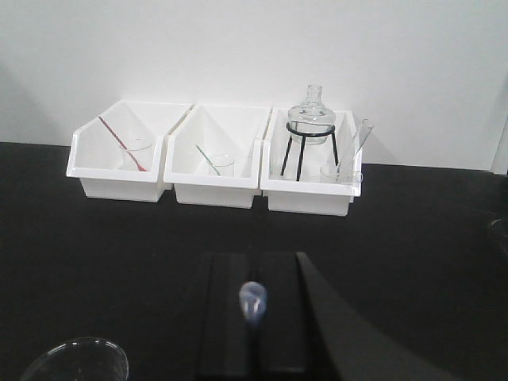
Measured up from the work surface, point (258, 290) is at 28.0 centimeters.
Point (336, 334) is 28.8 centimeters above the work surface.
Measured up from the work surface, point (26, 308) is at 0.0 centimeters.
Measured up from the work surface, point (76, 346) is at 9.2 centimeters.
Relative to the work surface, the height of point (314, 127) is 13.2 centimeters.
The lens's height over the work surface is 35.1 centimeters.
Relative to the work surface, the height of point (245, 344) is 28.3 centimeters.
